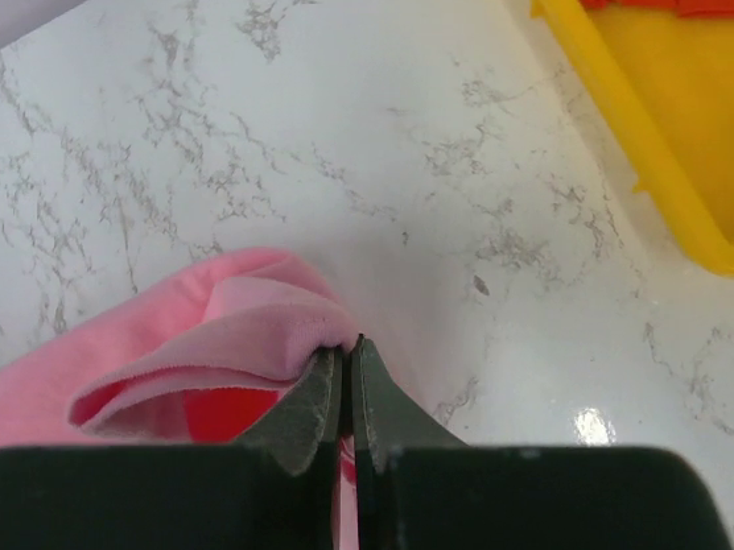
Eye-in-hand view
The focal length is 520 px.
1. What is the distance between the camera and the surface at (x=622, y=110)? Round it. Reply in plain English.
The range from the camera to the surface at (x=622, y=110) is 24 cm.
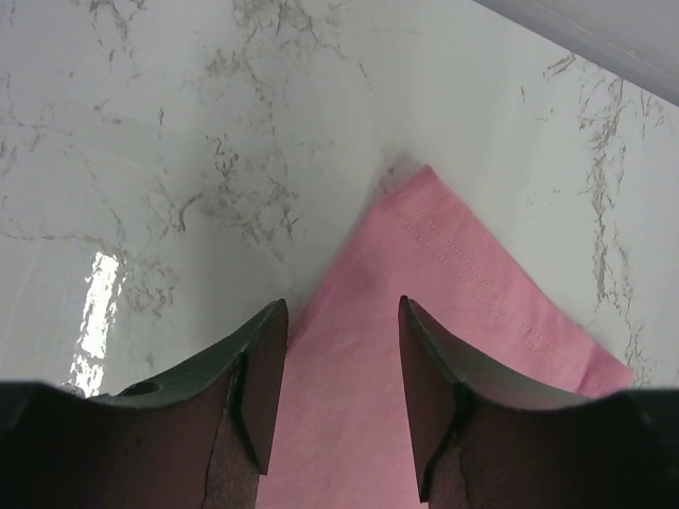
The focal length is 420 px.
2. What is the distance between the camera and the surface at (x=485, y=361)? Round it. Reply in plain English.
The range from the camera to the surface at (x=485, y=361) is 9 cm.
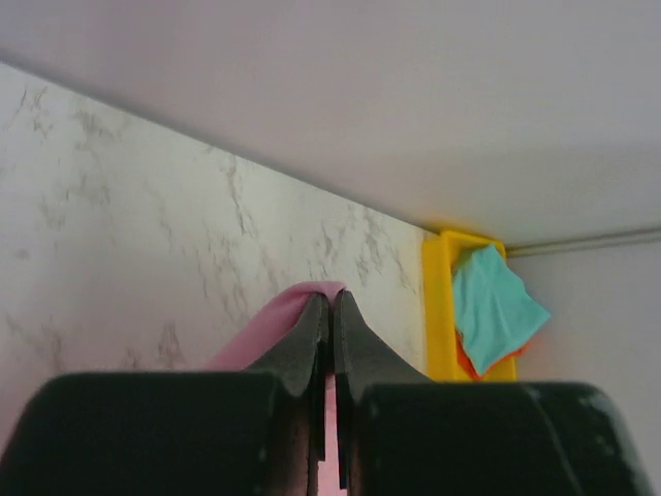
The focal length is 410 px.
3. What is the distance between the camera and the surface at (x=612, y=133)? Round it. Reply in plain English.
The range from the camera to the surface at (x=612, y=133) is 45 cm.
